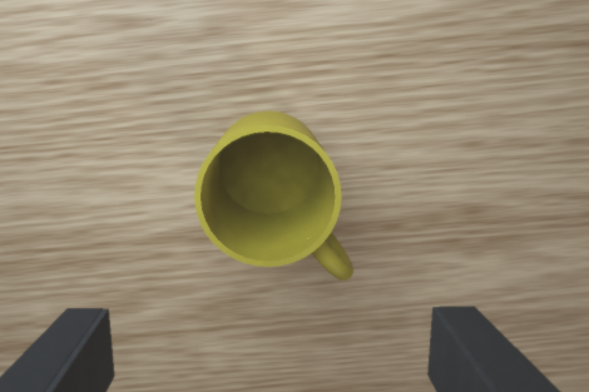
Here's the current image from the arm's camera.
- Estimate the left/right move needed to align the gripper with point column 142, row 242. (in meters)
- left by 0.087 meters
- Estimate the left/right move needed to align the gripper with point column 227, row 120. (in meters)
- left by 0.027 meters
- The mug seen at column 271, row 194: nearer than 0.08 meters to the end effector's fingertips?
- no
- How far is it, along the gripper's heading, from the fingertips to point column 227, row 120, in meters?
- 0.178 meters
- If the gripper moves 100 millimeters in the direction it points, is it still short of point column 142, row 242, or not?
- yes
